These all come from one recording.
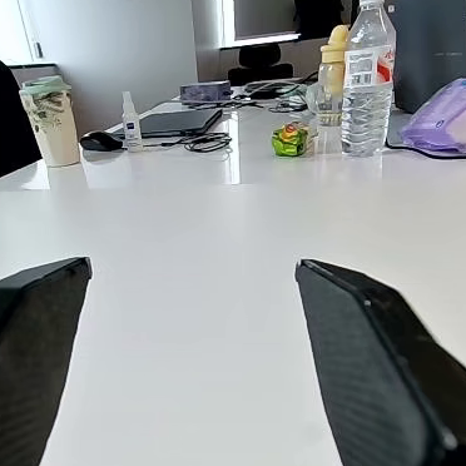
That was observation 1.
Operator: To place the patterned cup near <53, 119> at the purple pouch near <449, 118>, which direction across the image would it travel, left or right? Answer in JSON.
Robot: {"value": "right"}
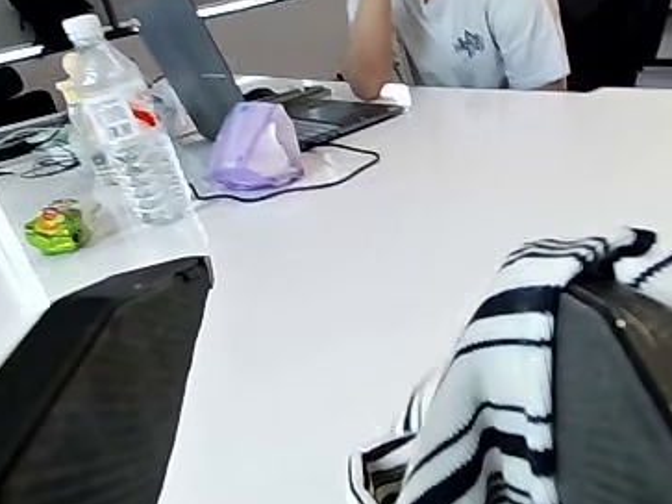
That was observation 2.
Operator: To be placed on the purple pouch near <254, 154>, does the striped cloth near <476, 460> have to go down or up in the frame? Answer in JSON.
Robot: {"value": "up"}
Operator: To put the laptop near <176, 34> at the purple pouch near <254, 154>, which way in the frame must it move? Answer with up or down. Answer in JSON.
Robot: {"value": "down"}
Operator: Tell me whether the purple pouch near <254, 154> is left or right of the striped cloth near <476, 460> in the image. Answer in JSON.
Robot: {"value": "left"}
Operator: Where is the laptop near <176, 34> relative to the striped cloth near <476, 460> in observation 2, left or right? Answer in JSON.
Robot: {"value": "left"}
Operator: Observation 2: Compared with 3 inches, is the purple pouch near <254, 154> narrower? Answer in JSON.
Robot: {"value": false}
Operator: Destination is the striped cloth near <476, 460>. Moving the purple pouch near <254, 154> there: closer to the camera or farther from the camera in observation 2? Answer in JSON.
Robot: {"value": "closer"}
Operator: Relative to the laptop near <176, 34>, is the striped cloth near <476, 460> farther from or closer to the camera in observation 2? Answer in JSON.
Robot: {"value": "closer"}
